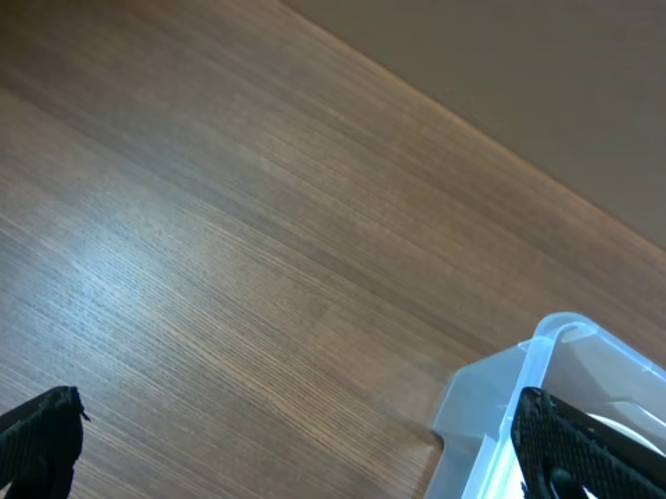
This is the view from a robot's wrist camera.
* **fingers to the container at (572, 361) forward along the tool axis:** 17.1 cm
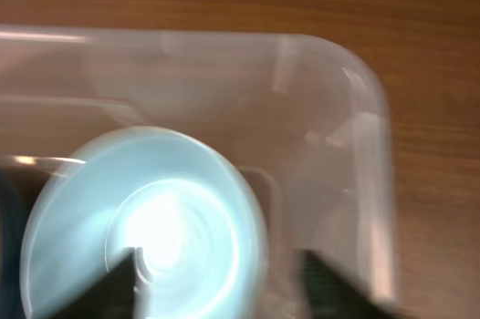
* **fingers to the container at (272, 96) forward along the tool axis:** 17.6 cm
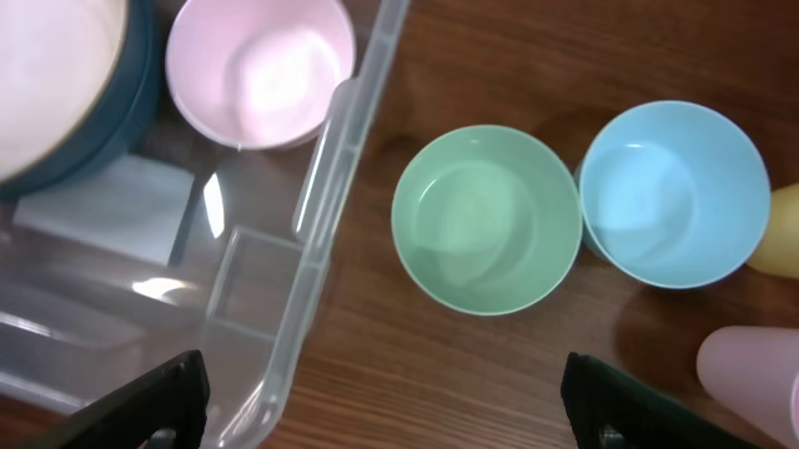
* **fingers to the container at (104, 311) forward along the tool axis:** 16.6 cm
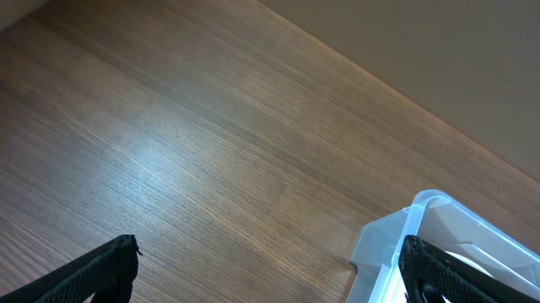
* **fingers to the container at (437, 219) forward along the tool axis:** 17.0 cm
